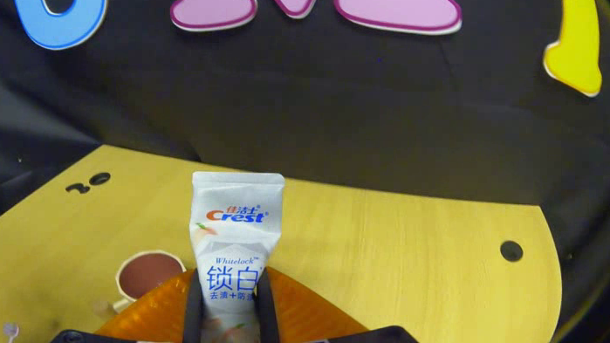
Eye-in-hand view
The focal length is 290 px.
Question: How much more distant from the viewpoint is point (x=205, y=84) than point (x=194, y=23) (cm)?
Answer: 8.8

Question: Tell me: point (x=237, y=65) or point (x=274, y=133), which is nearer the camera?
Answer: point (x=237, y=65)

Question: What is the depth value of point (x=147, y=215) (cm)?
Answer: 43.5

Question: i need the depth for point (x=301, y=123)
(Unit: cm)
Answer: 42.9

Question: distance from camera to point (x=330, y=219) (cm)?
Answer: 47.0

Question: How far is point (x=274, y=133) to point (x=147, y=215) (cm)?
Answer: 27.7

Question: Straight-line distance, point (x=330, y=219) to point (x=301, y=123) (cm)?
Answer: 18.6

